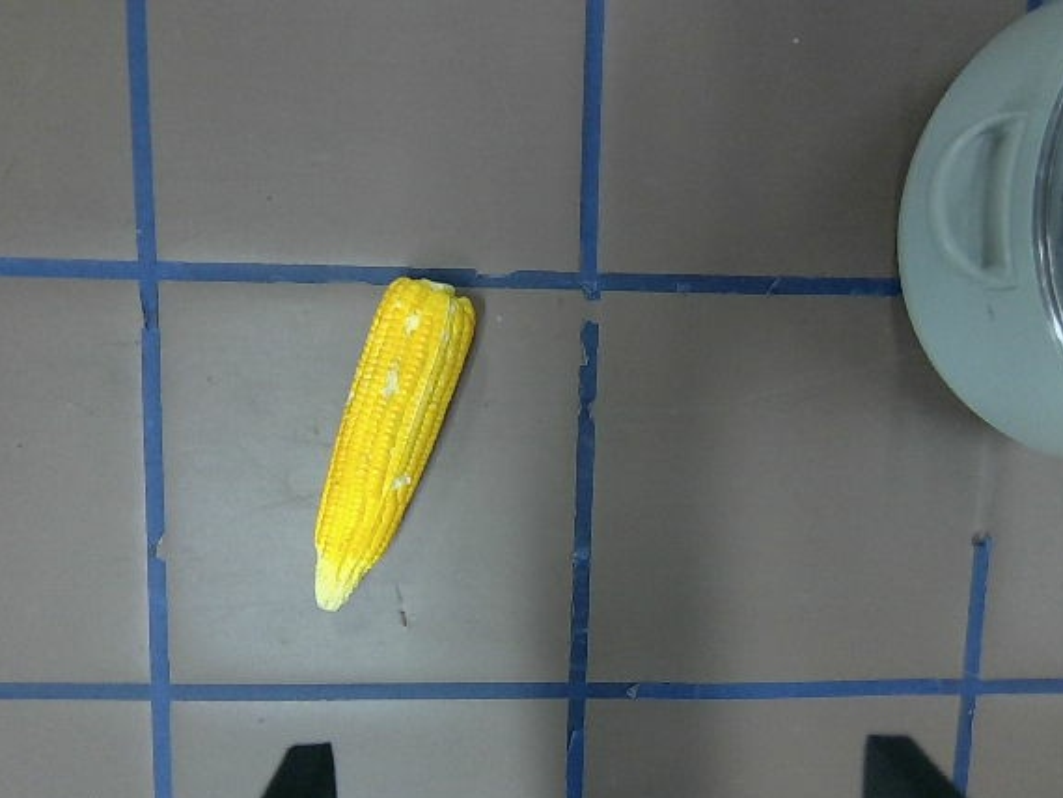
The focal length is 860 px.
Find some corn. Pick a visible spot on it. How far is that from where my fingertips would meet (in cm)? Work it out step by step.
Where the fingertips would meet: pixel (592, 760), depth ≈ 16.0 cm
Corn: pixel (418, 340), depth ≈ 44.0 cm
Forward = object depth - fingertip depth = 44.0 - 16.0 = 28.0 cm
Right of the fingertips ≈ -6.8 cm
Down from the fingertips ≈ -11.2 cm
Distance = √(forward² + right² + down²) = √(28.0² + (-6.8)² + (-11.2)²) = 30.9 cm
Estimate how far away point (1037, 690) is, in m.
0.53
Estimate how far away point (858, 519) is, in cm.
50.8
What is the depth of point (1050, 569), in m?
0.52
